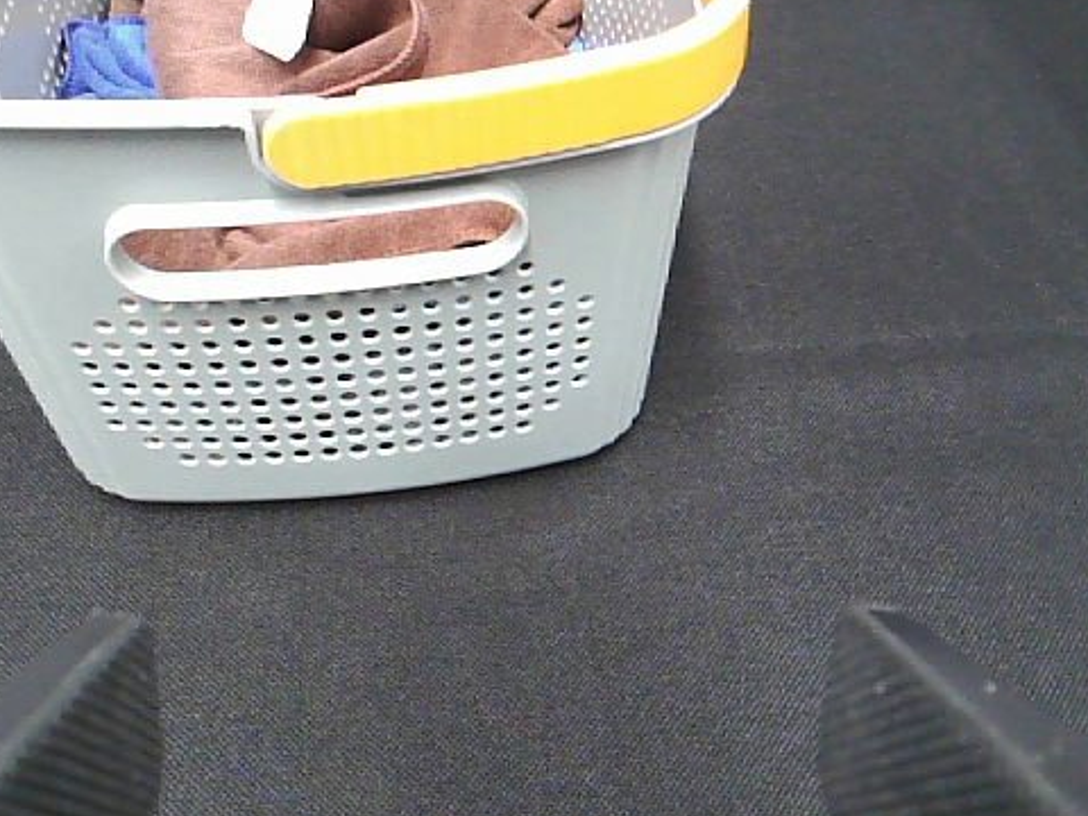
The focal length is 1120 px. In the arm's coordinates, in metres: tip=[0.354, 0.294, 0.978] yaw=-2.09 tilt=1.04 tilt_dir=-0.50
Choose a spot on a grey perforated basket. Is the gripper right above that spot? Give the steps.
Grey perforated basket: pixel (357, 357)
Where the gripper would land: below the image
Gap right in the image ≈ -0.043 m
Gap up in the image ≈ 0.186 m
Image right, in the arm's axes = (cos(yaw), sin(yaw)) = (cos(-2.09), sin(-2.09)) = (-0.496, -0.868)
Image up, in the arm's axes = (-sin(yaw), cos(yaw)) = (0.868, -0.496)
Move = gap right * image right + gap up * image up = -0.043 * (-0.496, -0.868) + 0.186 * (0.868, -0.496) = (0.183, -0.055) m
Goal = tip + move = (0.354, 0.294) + (0.183, -0.055) = (0.537, 0.239) m
Distance to move = sqrt(0.183^2 + (-0.055)^2) = 0.191 m
Lined up (within 0.02 m)? 0.191 >= 0.02, so no
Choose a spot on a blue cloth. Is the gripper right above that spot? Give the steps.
Blue cloth: pixel (114, 60)
Where the gripper would land: below the image
Gap right in the image ≈ -0.165 m
Gap up in the image ≈ 0.371 m
Image right, in the arm's axes = (cos(yaw), sin(yaw)) = (cos(-2.09), sin(-2.09)) = (-0.496, -0.868)
Image up, in the arm's axes = (-sin(yaw), cos(yaw)) = (0.868, -0.496)
Move = gap right * image right + gap up * image up = -0.165 * (-0.496, -0.868) + 0.371 * (0.868, -0.496) = (0.404, -0.041) m
Goal = tip + move = (0.354, 0.294) + (0.404, -0.041) = (0.758, 0.253) m
Distance to move = sqrt(0.404^2 + (-0.041)^2) = 0.406 m
Lined up (within 0.02 m)? 0.406 >= 0.02, so no
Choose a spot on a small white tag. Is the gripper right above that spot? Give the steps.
Small white tag: pixel (277, 7)
Where the gripper would land: below the image
Gap right in the image ≈ -0.086 m
Gap up in the image ≈ 0.352 m
Image right, in the arm's axes = (cos(yaw), sin(yaw)) = (cos(-2.09), sin(-2.09)) = (-0.496, -0.868)
Image up, in the arm's axes = (-sin(yaw), cos(yaw)) = (0.868, -0.496)
Move = gap right * image right + gap up * image up = -0.086 * (-0.496, -0.868) + 0.352 * (0.868, -0.496) = (0.348, -0.100) m
Goal = tip + move = (0.354, 0.294) + (0.348, -0.100) = (0.702, 0.194) m
Distance to move = sqrt(0.348^2 + (-0.100)^2) = 0.362 m
Lined up (within 0.02 m)? 0.362 >= 0.02, so no
